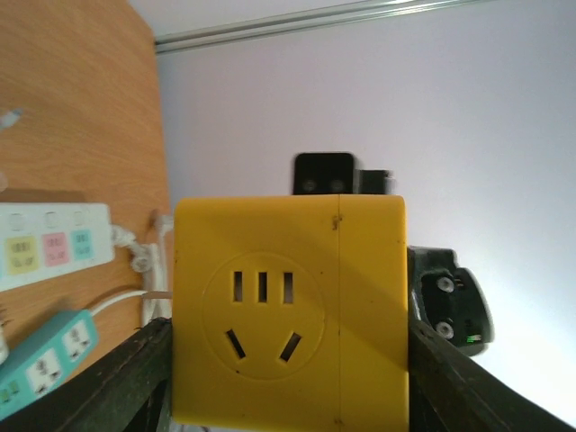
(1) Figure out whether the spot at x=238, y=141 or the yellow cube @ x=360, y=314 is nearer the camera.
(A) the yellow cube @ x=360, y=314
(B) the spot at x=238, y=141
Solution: A
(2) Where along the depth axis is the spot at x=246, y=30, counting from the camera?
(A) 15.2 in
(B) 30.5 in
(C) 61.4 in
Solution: B
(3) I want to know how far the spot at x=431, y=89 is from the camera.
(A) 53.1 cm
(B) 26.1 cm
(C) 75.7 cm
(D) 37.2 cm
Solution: C
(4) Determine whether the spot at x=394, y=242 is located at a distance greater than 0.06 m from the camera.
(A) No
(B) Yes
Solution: B
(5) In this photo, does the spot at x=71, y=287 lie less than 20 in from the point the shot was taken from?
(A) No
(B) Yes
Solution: B
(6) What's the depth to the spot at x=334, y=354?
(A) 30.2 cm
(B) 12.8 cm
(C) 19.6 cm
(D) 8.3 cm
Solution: D
